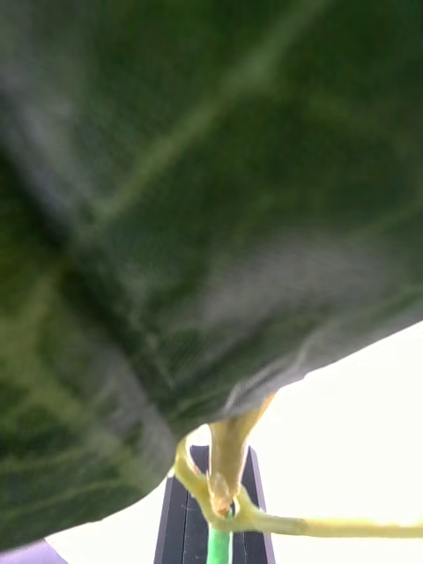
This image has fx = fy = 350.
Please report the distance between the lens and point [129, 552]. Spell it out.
Thirty-nine centimetres.
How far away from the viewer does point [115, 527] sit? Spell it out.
Forty-one centimetres.
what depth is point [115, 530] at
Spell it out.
Forty-one centimetres.
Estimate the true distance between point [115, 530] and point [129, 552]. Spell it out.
Three centimetres.
